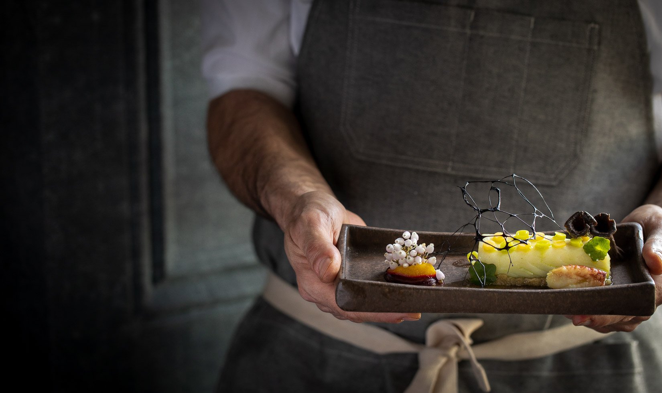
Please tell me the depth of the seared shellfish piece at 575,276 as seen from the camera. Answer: 0.686 m
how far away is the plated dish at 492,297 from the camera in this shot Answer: 0.647 m
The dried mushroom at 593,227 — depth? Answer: 0.714 m
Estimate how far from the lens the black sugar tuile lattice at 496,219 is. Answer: 0.855 m
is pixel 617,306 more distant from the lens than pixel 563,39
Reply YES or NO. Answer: NO
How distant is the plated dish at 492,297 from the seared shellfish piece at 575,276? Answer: 0.086 m
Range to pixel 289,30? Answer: 0.987 m
